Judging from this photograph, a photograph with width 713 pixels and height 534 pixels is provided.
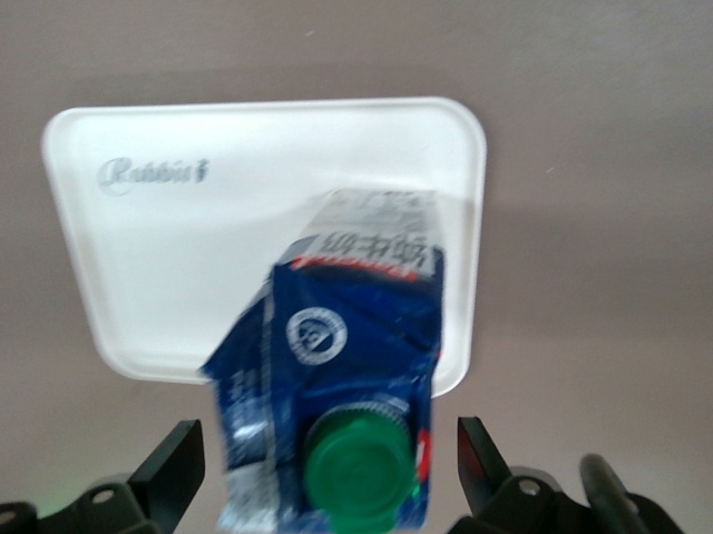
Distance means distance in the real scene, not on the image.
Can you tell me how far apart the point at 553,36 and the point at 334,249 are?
192 mm

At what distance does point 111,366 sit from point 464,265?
1.028 ft

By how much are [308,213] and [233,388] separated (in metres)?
0.195

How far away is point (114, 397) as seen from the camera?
1.283 feet

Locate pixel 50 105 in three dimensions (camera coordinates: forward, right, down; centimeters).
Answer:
(30.2, -21.8, -11.6)

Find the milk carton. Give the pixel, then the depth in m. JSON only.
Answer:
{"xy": [335, 389], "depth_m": 0.118}

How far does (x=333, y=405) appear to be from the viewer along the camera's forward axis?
4.63 inches

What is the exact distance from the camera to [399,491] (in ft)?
0.383

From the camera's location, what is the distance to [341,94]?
0.896 feet

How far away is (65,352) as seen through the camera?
1.245ft

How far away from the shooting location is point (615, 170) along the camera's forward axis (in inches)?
10.51

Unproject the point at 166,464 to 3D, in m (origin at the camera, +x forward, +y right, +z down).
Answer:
(0.120, -0.054, 0.055)

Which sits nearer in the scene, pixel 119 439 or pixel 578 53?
pixel 578 53

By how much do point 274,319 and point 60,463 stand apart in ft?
1.502

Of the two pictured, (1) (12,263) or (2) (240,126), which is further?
(1) (12,263)

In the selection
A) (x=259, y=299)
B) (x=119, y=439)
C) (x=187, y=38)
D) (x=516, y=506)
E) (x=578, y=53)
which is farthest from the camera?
(x=119, y=439)

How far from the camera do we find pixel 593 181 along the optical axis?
0.889ft

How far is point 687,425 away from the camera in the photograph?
324 millimetres
